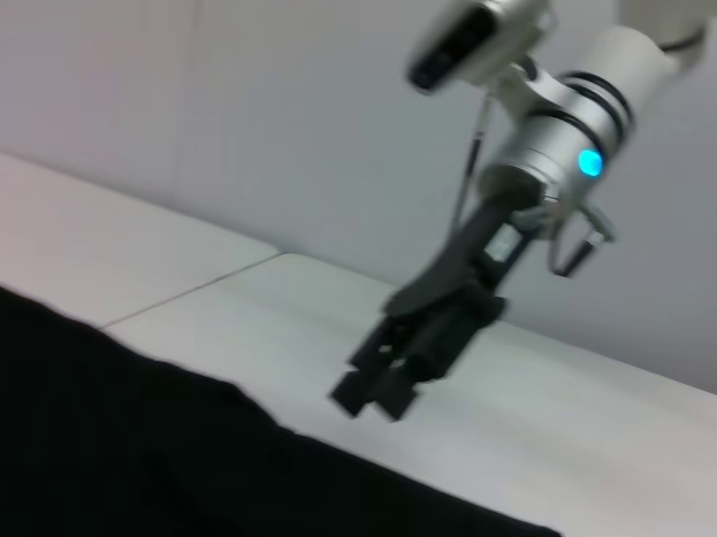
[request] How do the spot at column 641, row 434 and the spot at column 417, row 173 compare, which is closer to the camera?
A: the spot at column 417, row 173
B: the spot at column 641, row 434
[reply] B
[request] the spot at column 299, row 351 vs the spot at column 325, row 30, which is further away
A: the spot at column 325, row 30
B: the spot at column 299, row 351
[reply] A
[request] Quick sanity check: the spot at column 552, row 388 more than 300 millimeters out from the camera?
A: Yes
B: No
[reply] A
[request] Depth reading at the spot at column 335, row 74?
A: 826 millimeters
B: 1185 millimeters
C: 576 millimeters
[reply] A
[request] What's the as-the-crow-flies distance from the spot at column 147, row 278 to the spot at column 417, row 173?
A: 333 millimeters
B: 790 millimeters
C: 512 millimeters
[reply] A
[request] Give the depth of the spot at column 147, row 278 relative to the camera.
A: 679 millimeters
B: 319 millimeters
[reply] A
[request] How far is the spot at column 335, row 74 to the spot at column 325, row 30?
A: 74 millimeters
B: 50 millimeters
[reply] B
